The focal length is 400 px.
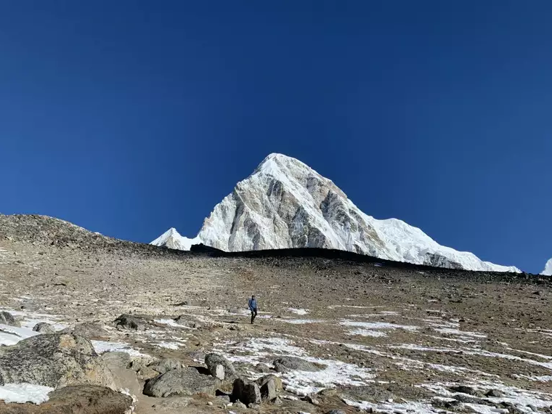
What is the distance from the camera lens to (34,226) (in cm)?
4190

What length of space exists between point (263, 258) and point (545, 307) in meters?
27.7

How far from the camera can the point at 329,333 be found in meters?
18.8

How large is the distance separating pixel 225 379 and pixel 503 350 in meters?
13.6

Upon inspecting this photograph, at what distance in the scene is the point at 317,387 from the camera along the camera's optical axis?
10.5 metres

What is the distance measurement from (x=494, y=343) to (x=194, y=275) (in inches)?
939

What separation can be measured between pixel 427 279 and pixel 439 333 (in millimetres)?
21185

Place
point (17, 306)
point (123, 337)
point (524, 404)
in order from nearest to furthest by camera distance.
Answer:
1. point (524, 404)
2. point (123, 337)
3. point (17, 306)

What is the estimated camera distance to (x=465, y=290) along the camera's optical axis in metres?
35.7

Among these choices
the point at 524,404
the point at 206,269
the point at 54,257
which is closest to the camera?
the point at 524,404

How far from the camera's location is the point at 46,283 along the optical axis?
79.9 ft

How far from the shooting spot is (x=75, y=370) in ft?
23.3

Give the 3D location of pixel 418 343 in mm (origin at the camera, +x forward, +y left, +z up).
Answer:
(17990, -6346, -6068)

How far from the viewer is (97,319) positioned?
16113mm

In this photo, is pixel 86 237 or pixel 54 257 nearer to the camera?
pixel 54 257

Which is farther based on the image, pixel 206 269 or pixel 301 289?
pixel 206 269

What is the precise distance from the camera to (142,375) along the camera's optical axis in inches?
368

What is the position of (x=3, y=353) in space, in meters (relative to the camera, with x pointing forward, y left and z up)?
(7.30, 4.90, -2.64)

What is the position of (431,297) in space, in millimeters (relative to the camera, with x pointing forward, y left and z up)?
(32797, -12569, -7352)

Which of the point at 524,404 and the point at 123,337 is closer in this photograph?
the point at 524,404

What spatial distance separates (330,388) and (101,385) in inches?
219

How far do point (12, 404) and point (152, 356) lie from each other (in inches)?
211

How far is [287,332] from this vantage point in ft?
59.3
